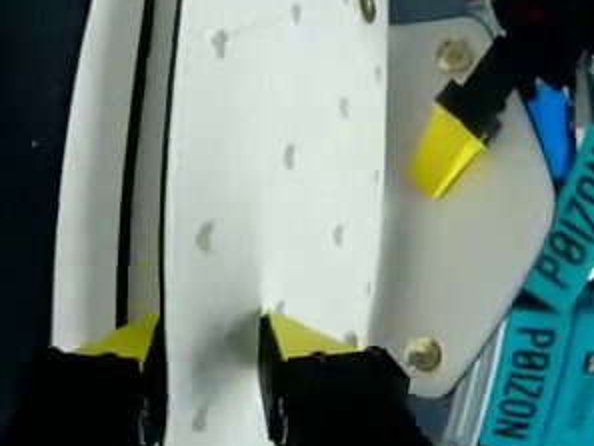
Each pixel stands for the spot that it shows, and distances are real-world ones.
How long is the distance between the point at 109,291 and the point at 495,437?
3.356ft

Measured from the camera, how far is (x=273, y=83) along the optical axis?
0.12 metres

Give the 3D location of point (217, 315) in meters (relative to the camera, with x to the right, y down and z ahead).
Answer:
(-0.020, 0.024, 0.107)

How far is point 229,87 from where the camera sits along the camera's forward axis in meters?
0.10

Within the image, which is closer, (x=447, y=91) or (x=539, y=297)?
(x=447, y=91)

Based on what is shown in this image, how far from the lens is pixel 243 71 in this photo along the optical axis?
10.6cm

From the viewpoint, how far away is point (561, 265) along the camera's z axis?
73.5 centimetres

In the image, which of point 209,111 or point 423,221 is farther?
point 423,221

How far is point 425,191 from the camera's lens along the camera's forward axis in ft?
0.65

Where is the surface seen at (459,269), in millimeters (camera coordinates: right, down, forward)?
(77, 23, 190)

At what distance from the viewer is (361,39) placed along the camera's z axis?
16.7 centimetres

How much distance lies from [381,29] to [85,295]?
0.556ft

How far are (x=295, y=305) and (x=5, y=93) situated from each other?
11.4 centimetres

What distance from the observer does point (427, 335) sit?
0.637 feet

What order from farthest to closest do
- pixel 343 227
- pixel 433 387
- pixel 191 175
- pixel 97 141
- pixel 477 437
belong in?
1. pixel 477 437
2. pixel 433 387
3. pixel 343 227
4. pixel 97 141
5. pixel 191 175

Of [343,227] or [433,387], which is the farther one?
[433,387]

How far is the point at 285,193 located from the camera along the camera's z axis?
0.13 metres

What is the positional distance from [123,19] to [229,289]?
96mm

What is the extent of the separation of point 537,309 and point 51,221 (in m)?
0.92

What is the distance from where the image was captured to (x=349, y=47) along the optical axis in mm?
158

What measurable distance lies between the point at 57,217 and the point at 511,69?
19.2 centimetres

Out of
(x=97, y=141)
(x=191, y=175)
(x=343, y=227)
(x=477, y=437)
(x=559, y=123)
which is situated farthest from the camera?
(x=477, y=437)

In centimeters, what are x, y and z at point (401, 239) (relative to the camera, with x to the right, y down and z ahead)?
(5.1, 0.9, 20.3)
